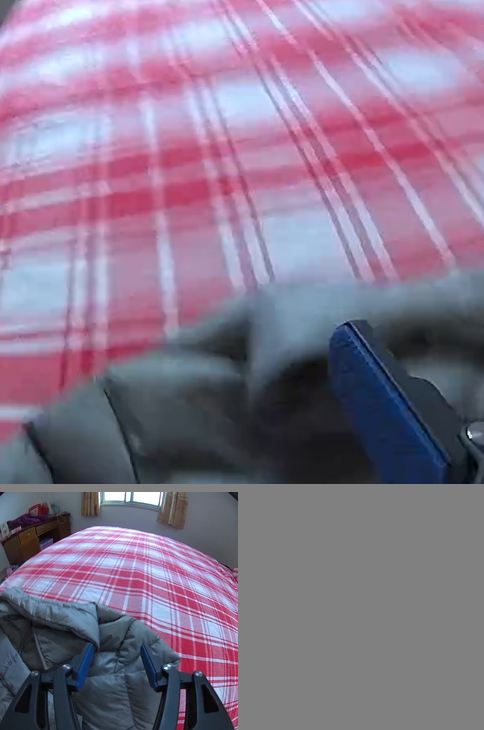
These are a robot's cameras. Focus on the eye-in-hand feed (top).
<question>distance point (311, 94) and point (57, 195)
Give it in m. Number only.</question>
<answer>0.228</answer>
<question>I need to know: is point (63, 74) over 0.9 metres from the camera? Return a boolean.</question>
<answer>false</answer>
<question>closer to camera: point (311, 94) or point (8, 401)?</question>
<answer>point (8, 401)</answer>
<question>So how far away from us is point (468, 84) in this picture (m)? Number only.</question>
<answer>0.411</answer>
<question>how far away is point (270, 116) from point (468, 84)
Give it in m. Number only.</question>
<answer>0.188</answer>
